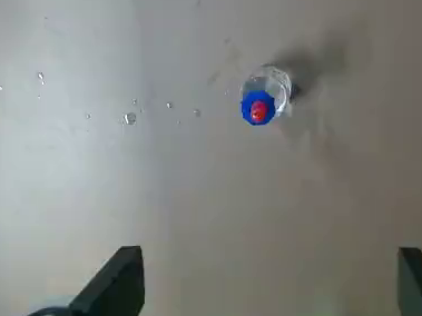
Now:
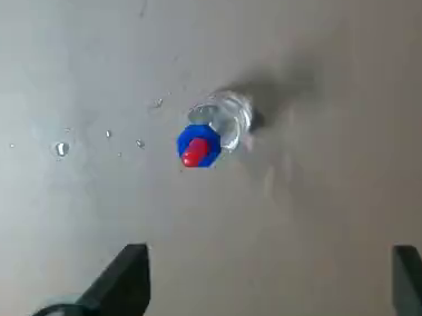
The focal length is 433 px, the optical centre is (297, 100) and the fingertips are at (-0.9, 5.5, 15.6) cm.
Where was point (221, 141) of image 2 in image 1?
[274, 104]
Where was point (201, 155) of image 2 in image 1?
[263, 114]
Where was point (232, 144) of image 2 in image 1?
[280, 108]
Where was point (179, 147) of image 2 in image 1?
[243, 108]
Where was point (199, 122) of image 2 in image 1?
[257, 89]
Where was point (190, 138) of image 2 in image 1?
[252, 101]
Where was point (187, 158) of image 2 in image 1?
[255, 115]
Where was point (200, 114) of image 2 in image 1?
[256, 82]
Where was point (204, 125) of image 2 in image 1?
[262, 90]
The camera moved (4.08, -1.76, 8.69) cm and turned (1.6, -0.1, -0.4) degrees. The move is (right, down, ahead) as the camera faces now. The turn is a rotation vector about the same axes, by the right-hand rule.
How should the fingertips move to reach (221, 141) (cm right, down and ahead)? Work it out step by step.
Match in image 1: (274, 104)
Lens distortion: small
Corrected for the turn = (274, 104) rotated by (-1.6, 0.1, 0.4) degrees = (275, 116)
Shift in x = 275 - 221 = 54 px
Pixels from centre = 275 - 297 = -22 px
Depth = (focal length * move right - pixels from centre * move ahead) / shift = (433 * 4.08 - (-22) * 8.69) / 54 = (1766.64 - (-191.18)) / 54 = 1957.82 / 54 = 36.3 cm
Right of the camera = (x - centre x) * depth / focal length = (221 - 297) * 36.3 / 433 = -6.4 cm
Down from the camera = (y - centre y) * depth / focal length = (141 - 100) * 36.3 / 433 = 3.4 cm
Offset = (right, down, depth) - fingertips = (-6.4, 3.4, 36.3) - (-0.9, 5.5, 15.6) = (-5.5, -2.1, 20.7) cm
Would closing now pinch that exact spot? no
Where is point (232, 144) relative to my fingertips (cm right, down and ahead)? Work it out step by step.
Match in image 1: (280, 108)
Lens distortion: small
Corrected for the turn = (280, 108) rotated by (-1.6, 0.1, 0.4) degrees = (281, 120)
Shift in x = 281 - 232 = 49 px
Pixels from centre = 281 - 297 = -16 px
Depth = (focal length * move right - pixels from centre * move ahead) / shift = (433 * 4.08 - (-16) * 8.69) / 49 = (1766.64 - (-139.04)) / 49 = 1905.68 / 49 = 38.9 cm
Right of the camera = (x - centre x) * depth / focal length = (232 - 297) * 38.9 / 433 = -5.8 cm
Down from the camera = (y - centre y) * depth / focal length = (144 - 100) * 38.9 / 433 = 4.0 cm
Offset = (right, down, depth) - fingertips = (-5.8, 4.0, 38.9) - (-0.9, 5.5, 15.6) = (-4.9, -1.5, 23.3) cm
Would closing now pinch that exact spot? no
